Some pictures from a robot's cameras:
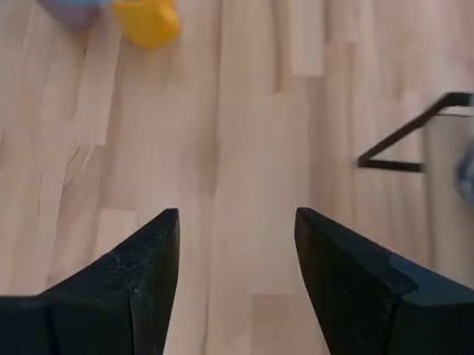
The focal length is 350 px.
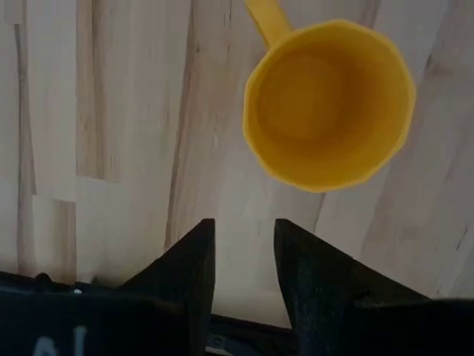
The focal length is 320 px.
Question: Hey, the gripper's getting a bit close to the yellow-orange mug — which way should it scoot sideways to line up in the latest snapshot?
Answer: right

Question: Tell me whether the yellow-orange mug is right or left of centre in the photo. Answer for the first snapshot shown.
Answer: left

